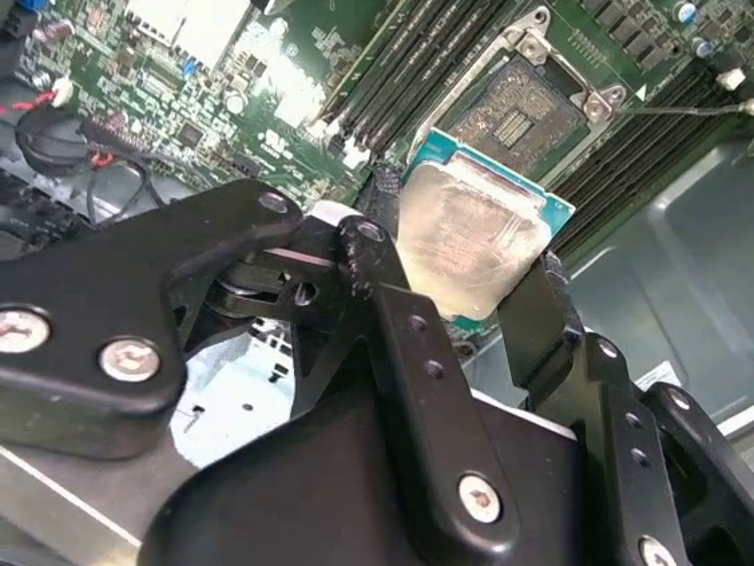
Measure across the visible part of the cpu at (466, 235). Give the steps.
Physical span ~ 4.1 cm
Endpoints: (399, 195), (524, 270)
Apparent span = sqrt((524 - 399)**2 + (270 - 195)**2) = 146 px
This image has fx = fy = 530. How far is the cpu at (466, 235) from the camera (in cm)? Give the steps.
Distance = focal length * physical span / apparent span = 530 * 4.1 / 146 = 14.9 cm
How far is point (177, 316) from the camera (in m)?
0.086
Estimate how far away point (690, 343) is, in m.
0.231
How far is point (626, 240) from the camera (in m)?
0.304
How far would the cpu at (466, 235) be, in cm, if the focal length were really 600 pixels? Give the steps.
Distance = focal length * physical span / apparent span = 600 * 4.1 / 146 = 16.8 cm
